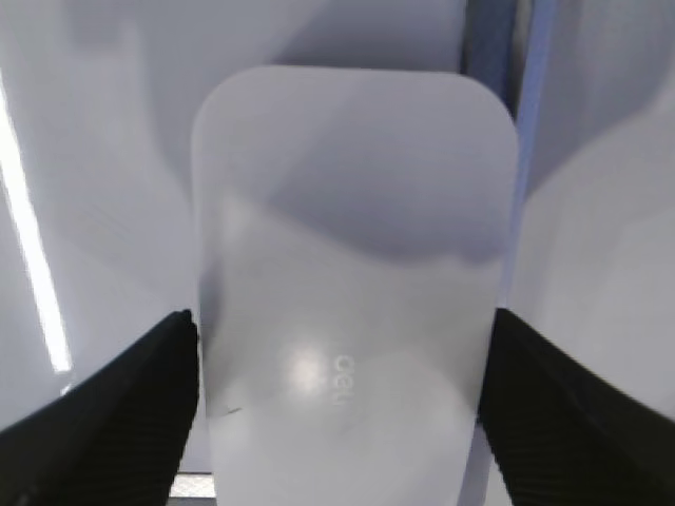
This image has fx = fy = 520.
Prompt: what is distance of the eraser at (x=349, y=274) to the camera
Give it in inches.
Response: 4.2 inches

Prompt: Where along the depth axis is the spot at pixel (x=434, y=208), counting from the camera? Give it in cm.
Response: 10.1 centimetres

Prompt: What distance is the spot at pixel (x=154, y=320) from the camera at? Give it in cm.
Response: 15.5 centimetres

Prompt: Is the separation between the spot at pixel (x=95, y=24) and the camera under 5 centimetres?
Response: no

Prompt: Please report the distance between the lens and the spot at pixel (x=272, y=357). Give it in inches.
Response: 4.4 inches

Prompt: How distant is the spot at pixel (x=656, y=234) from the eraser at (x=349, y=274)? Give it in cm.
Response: 9.7 centimetres

